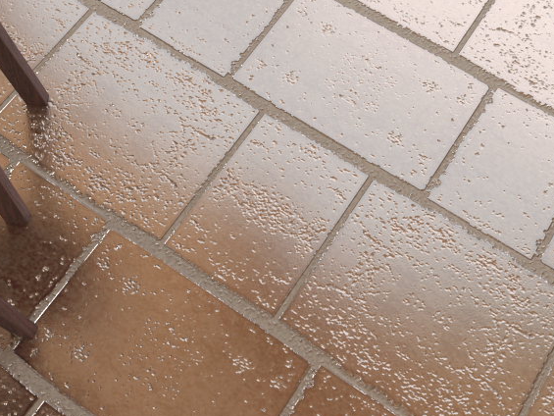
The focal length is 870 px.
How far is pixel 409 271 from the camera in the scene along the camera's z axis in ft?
6.37

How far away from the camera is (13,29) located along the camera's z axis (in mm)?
2113

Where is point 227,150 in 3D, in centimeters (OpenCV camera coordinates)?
(-11, -13, 203)

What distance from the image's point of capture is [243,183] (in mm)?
1994

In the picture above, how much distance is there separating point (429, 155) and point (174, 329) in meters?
0.72

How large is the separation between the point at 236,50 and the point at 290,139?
0.91ft

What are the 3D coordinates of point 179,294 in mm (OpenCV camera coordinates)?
(-210, 187, 1879)

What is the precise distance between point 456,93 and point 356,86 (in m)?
0.24

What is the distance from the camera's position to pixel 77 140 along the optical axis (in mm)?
2005

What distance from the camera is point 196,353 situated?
1.83 m

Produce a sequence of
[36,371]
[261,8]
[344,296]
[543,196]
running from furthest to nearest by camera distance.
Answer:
[261,8] → [543,196] → [344,296] → [36,371]

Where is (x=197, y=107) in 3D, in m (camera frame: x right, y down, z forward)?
(-0.19, -0.24, 2.06)

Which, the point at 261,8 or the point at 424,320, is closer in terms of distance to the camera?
the point at 424,320

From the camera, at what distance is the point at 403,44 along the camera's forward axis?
7.15ft

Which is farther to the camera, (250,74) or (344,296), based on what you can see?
(250,74)

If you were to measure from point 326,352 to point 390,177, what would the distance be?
0.44 metres

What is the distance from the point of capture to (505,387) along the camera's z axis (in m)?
1.86

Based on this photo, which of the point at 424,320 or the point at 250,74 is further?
the point at 250,74

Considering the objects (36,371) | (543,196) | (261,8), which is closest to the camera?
(36,371)

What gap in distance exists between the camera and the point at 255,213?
1.97m

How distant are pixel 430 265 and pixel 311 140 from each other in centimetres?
39

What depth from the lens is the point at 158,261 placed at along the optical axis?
6.25ft

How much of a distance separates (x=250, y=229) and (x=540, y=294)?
64 cm
